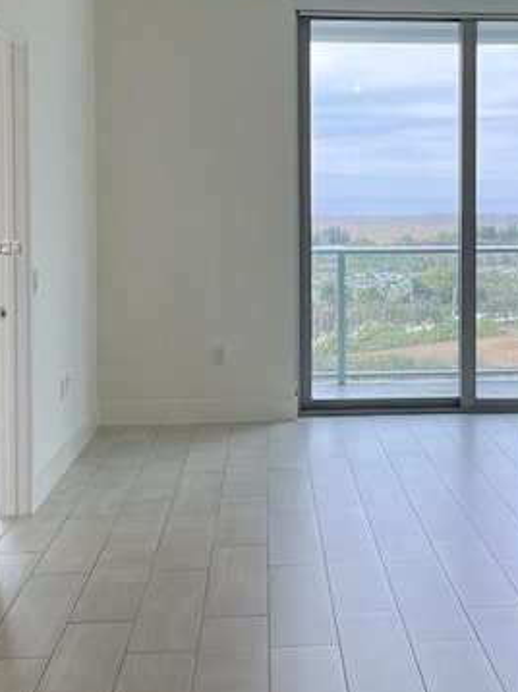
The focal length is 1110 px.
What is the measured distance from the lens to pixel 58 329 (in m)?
6.05

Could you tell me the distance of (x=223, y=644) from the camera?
3.63 metres

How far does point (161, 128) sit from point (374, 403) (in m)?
2.30

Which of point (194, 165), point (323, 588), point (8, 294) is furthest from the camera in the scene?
point (194, 165)

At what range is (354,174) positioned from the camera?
7406mm

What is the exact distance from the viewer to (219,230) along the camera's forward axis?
7.27 m

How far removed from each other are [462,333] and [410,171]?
1155mm

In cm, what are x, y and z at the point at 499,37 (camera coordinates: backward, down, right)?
(-724, -209, 162)

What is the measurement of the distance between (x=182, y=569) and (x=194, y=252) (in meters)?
3.24

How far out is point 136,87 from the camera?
23.6ft

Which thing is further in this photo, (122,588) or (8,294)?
(8,294)

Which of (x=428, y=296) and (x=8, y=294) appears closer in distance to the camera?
(x=8, y=294)

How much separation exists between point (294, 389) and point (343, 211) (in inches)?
48.6

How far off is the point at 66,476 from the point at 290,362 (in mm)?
1923

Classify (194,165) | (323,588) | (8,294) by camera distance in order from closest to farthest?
(323,588)
(8,294)
(194,165)

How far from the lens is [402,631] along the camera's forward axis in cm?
367

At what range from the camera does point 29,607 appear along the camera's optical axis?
4.04m

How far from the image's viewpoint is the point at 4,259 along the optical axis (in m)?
5.03

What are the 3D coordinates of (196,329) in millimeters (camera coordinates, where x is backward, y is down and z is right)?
(-7341, -117, -397)

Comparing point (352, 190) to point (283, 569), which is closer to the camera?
point (283, 569)

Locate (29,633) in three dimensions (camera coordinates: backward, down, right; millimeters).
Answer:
(-3809, 918, -728)

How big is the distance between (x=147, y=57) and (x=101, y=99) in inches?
15.9

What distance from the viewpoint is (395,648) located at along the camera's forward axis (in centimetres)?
353
